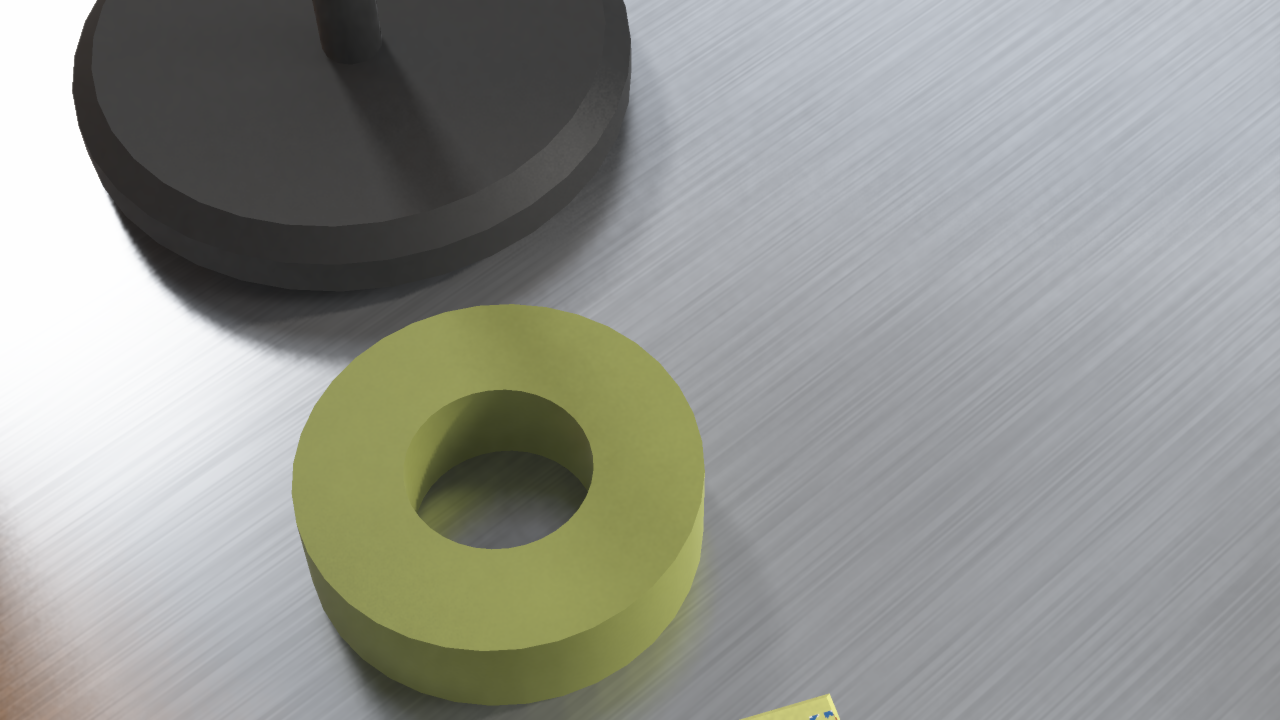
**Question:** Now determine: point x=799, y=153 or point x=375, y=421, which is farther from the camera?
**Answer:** The more distant is point x=799, y=153.

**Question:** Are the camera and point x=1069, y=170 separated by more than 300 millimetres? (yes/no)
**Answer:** yes

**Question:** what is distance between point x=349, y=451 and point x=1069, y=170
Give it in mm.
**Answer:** That's roughly 157 millimetres.

